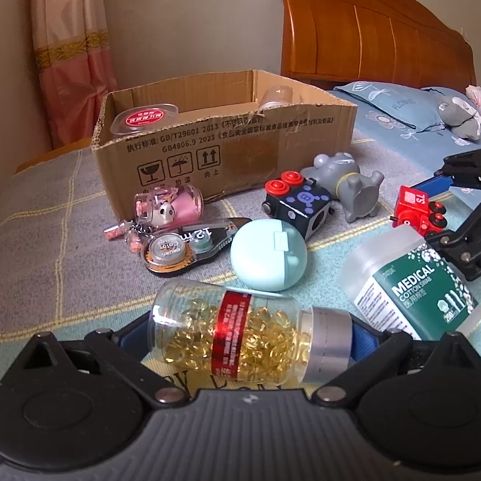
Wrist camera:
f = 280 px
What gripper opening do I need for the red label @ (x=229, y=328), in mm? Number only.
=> 12
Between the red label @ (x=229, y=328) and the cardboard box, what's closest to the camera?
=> red label
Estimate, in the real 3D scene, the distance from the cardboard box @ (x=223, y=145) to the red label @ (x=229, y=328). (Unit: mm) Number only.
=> 159
